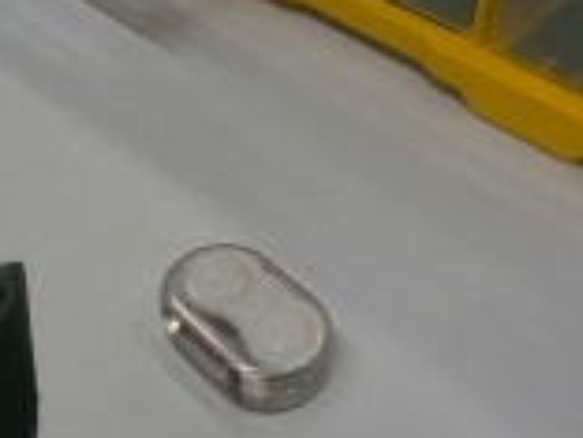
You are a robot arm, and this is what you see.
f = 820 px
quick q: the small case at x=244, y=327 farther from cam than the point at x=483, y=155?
No
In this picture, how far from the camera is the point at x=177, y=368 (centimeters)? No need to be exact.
Maybe 27 centimeters.
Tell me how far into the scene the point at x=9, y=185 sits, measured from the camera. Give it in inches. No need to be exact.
Looks like 13 inches.
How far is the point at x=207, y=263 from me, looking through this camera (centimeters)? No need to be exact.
Approximately 28 centimeters.
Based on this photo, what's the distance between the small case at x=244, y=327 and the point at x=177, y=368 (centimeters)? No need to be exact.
It's about 3 centimeters.
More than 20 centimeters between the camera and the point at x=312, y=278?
Yes
